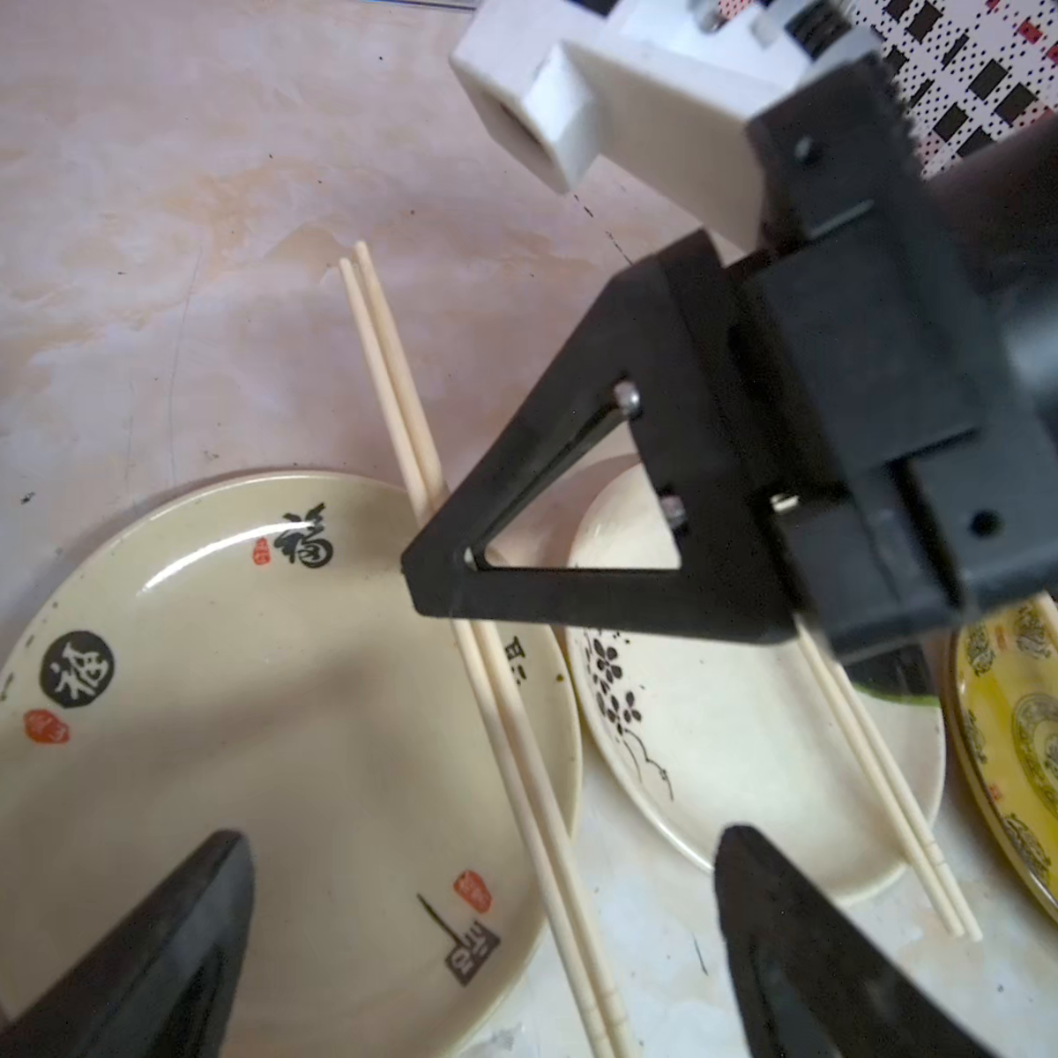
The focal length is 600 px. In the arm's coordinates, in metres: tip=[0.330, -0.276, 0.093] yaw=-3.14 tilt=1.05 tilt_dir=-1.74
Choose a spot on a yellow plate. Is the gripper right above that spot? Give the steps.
Yellow plate: pixel (1056, 799)
Where the gripper would land: (399, 884)
Offset right in the picture ≈ 0.260 m
Offset up in the picture ≈ 0.031 m
Picture right, in the arm's axes = (cos(yaw), sin(yaw)) = (cos(-3.14), sin(-3.14)) = (-1.000, -0.002)
Picture up, in the arm's axes = (-sin(yaw), cos(yaw)) = (0.002, -1.000)
Move = offset right × picture right + offset up × picture up = 0.260 × (-1.000, -0.002) + 0.031 × (0.002, -1.000) = (-0.260, -0.032) m
Goal = tip + move = (0.330, -0.276) + (-0.260, -0.032) = (0.070, -0.308) m
Length of the move = √((-0.260)² + (-0.032)²) = 0.262 m
Lined up (within 0.02 m)? 0.262 ≥ 0.02, so no
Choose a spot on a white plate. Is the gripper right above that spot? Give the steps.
White plate: pixel (257, 696)
Where the gripper would land: (399, 884)
Offset right in the picture ≈ -0.044 m
Offset up in the picture ≈ 0.043 m
Picture right, in the arm's axes = (cos(yaw), sin(yaw)) = (cos(-3.14), sin(-3.14)) = (-1.000, -0.002)
Picture up, in the arm's axes = (-sin(yaw), cos(yaw)) = (0.002, -1.000)
Move = offset right × picture right + offset up × picture up = -0.044 × (-1.000, -0.002) + 0.043 × (0.002, -1.000) = (0.044, -0.043) m
Goal = tip + move = (0.330, -0.276) + (0.044, -0.043) = (0.374, -0.319) m
Length of the move = √(0.044² + (-0.043)²) = 0.062 m
Lined up (within 0.02 m)? 0.062 ≥ 0.02, so no
